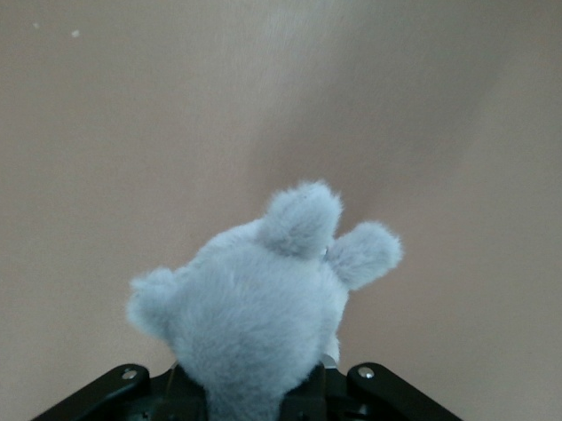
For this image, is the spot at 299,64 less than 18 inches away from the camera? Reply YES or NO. YES
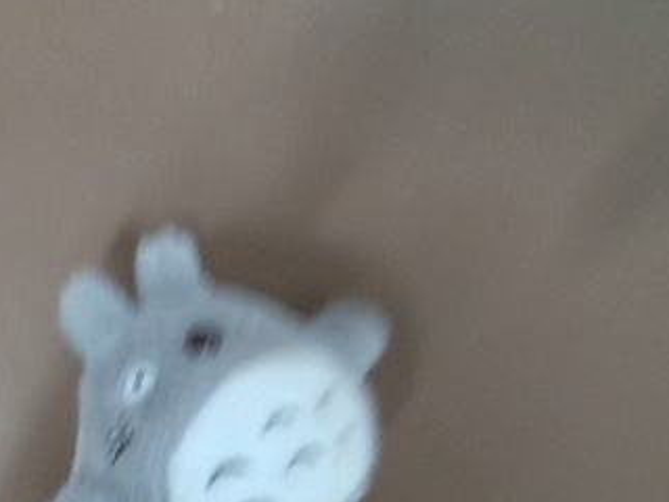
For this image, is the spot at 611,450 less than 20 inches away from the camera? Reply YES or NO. YES
